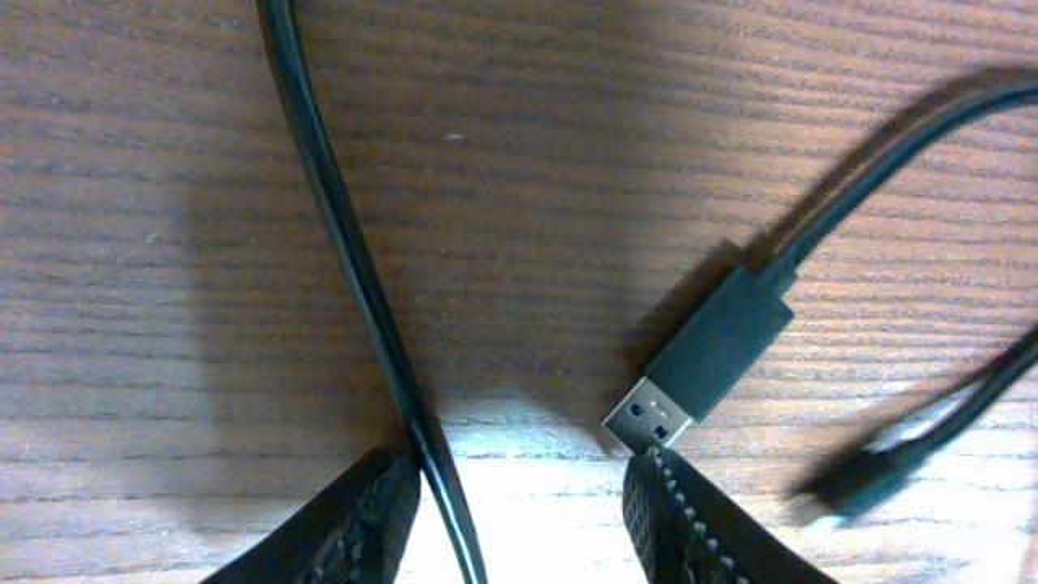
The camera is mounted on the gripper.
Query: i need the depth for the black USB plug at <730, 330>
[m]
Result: 0.100 meters
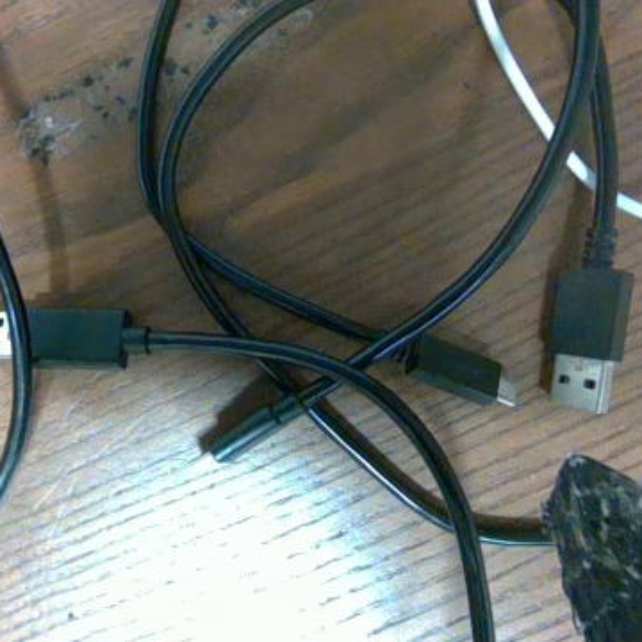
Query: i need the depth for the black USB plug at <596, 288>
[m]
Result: 0.133 meters
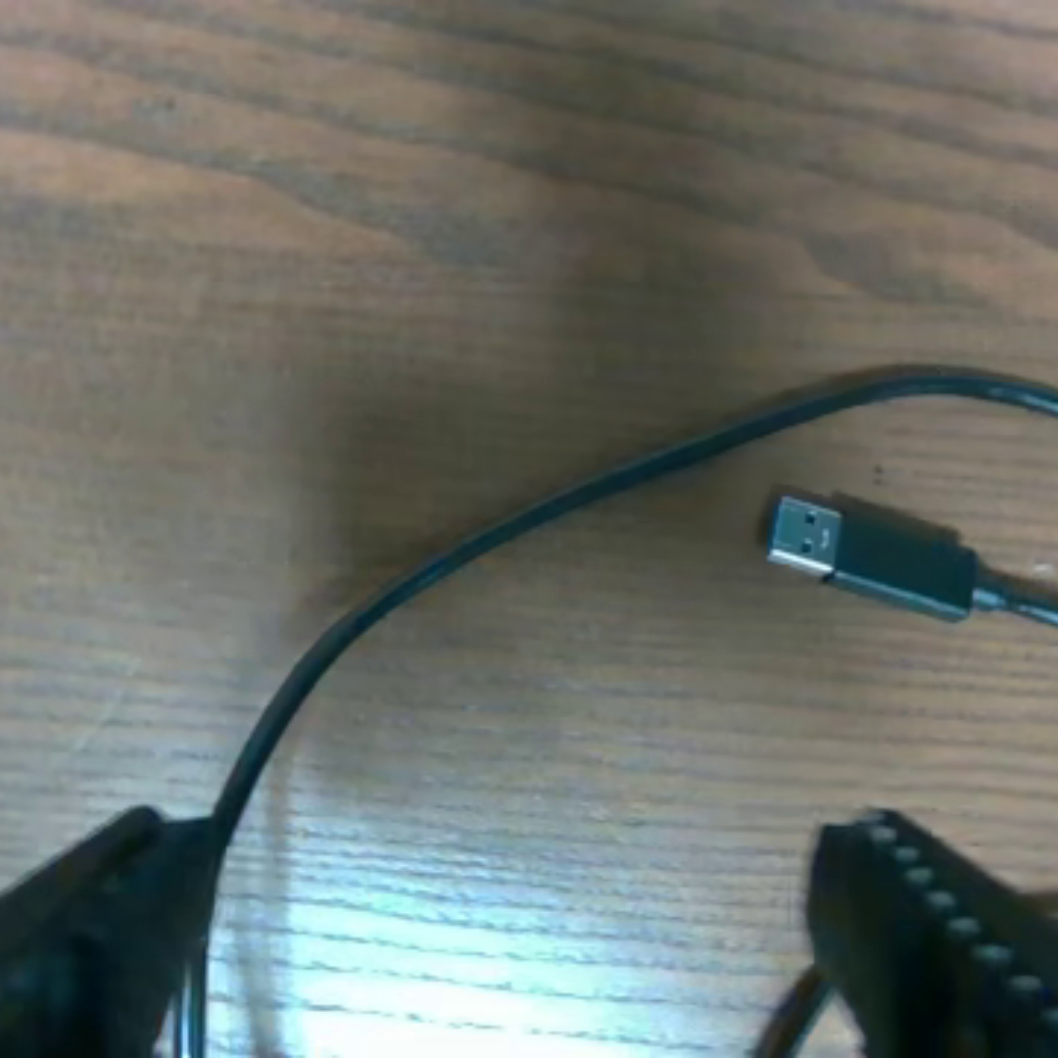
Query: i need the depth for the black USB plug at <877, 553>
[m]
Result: 0.183 meters
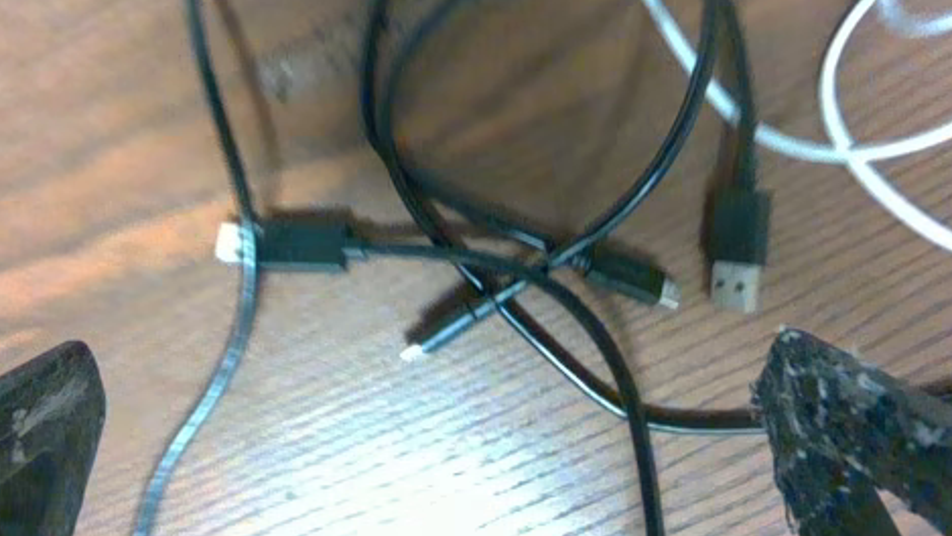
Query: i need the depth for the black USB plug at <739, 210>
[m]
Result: 0.180 meters
